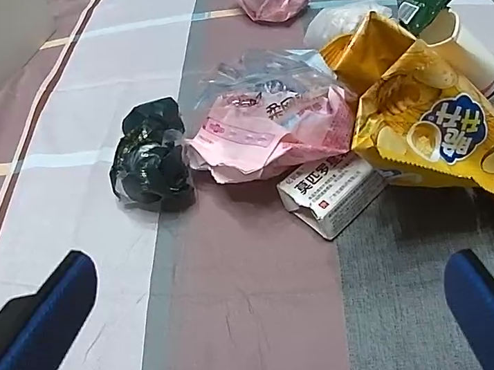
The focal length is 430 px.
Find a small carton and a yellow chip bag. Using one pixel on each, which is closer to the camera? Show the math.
Small carton: pixel (331, 199), depth ≈ 26.9 cm
Yellow chip bag: pixel (432, 126), depth ≈ 21.9 cm
Depths: 21.9 < 26.9
Closer to the camera: yellow chip bag
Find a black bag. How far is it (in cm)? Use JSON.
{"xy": [151, 158], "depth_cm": 27.2}
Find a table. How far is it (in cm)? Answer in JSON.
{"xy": [259, 348], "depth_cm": 22.8}
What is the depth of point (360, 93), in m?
0.22
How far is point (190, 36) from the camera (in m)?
0.46
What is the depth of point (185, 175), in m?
0.29
